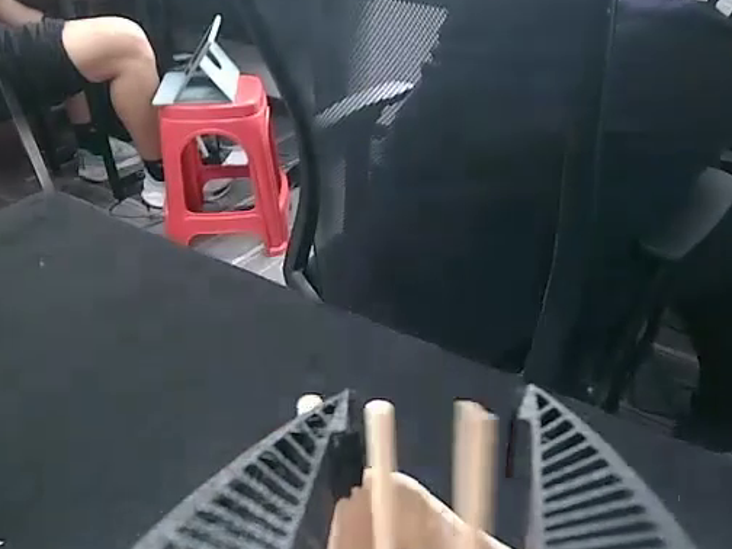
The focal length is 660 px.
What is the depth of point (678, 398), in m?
1.25
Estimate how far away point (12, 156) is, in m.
1.97
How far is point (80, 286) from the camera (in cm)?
46.7
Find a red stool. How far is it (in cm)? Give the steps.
Pixel: (241, 121)
Edge pixels: (165, 170), (278, 164)
Apparent size = sqrt((278 - 165)^2 + (170 - 164)^2) = 113 px
True size: about 25.9 cm
Distance from the camera = focal length * true size / apparent size = 660 * 25.9 / 113 = 151.3 cm
